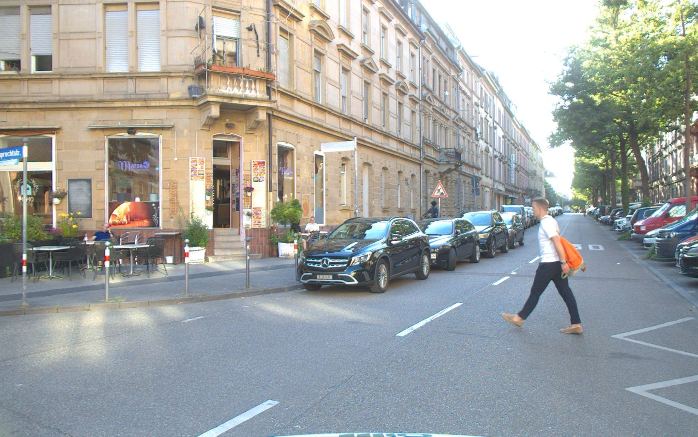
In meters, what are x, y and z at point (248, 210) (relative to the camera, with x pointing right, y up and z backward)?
(-3.43, 0.14, -18.93)

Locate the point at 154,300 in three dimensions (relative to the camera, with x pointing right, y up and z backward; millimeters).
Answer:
(-3761, -1537, -11023)

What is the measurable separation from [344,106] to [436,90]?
1788cm

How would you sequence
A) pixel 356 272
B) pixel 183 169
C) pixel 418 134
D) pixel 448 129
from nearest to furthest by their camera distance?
pixel 356 272
pixel 183 169
pixel 418 134
pixel 448 129

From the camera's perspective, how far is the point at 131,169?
21193 millimetres

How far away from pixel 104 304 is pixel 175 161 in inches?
319

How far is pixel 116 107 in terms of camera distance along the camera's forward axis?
1800cm

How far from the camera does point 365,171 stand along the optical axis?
29.7 m

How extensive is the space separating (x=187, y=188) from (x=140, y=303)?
300 inches

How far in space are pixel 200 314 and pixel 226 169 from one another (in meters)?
14.8

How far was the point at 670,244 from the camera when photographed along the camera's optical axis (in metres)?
17.0

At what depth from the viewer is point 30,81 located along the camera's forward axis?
59.8 feet

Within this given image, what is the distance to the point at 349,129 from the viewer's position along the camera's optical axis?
2662cm

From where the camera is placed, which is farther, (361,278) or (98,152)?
(98,152)

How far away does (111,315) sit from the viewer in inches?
388

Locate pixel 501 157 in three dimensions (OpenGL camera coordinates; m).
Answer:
(19.15, 7.08, -76.65)

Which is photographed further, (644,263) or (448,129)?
(448,129)

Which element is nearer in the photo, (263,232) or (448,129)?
(263,232)

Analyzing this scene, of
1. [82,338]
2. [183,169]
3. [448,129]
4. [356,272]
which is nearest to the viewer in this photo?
[82,338]

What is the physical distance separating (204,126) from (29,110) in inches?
215

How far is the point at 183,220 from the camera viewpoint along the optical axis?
17983 millimetres

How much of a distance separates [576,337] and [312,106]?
55.4 feet

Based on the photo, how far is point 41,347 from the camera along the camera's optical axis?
288 inches
